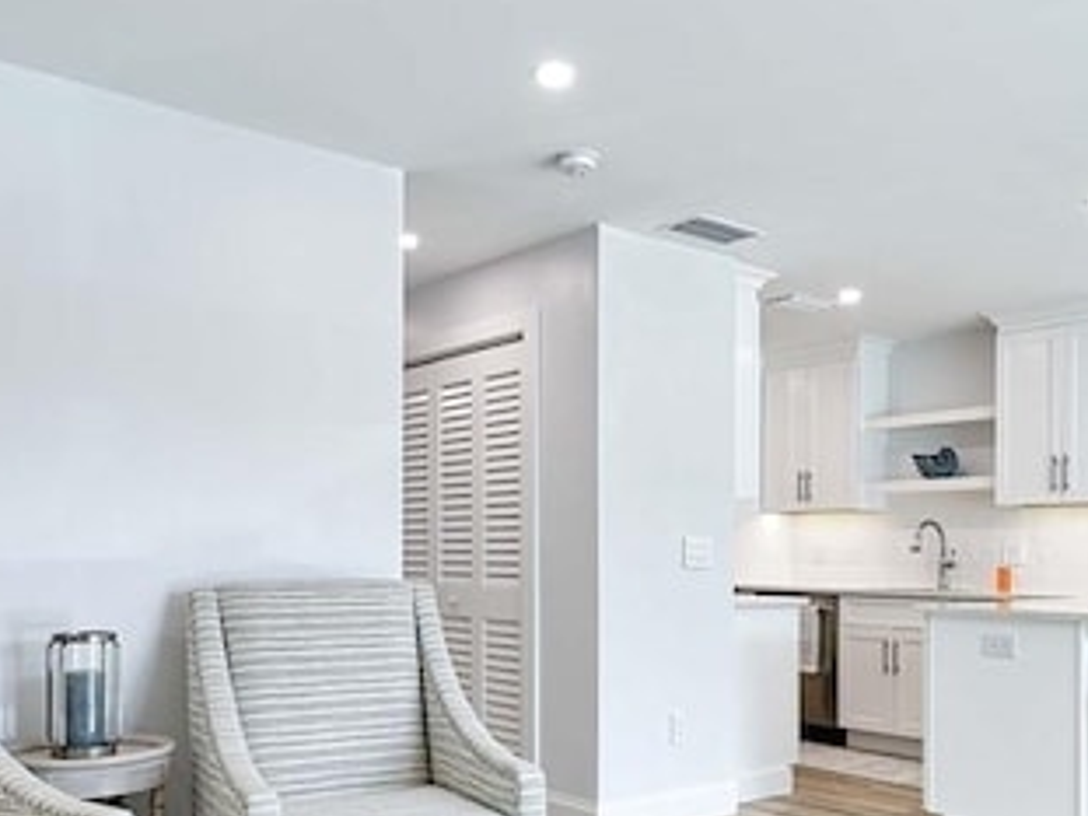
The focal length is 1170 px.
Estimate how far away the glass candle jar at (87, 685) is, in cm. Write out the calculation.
Opposite edges: (82, 630), (82, 757)
True size ≈ 31.3 cm
Apparent size = 757 - 630 = 127 px
Depth = focal length × true size / apparent size = 1170 × 31.3 / 127 = 288.4 cm
